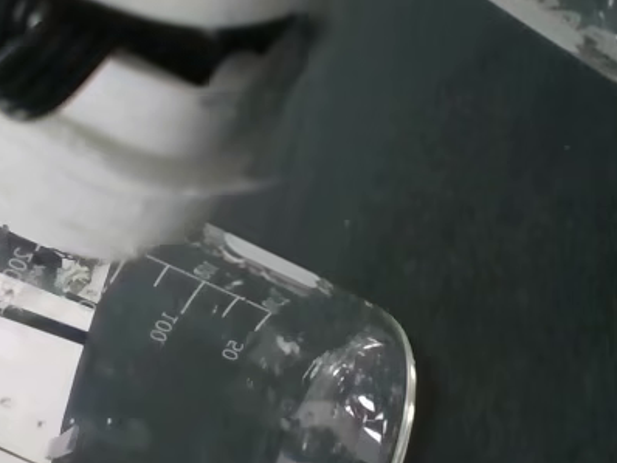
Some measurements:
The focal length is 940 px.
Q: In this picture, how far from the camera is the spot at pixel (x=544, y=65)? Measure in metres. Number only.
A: 0.191
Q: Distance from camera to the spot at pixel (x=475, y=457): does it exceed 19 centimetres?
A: no
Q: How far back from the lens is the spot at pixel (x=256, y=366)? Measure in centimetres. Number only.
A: 16.9
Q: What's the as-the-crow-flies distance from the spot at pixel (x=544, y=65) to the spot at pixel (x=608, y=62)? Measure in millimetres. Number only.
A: 59
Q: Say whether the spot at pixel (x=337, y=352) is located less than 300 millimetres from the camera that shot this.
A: yes
